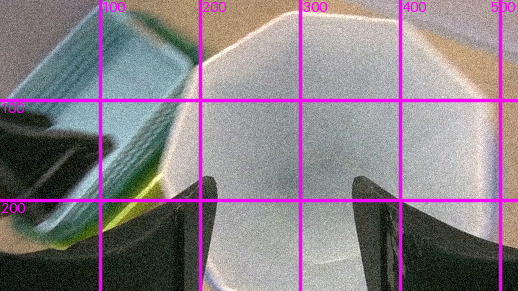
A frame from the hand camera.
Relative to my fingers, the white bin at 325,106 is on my right.
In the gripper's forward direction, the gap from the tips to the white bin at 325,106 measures 0.192 m.
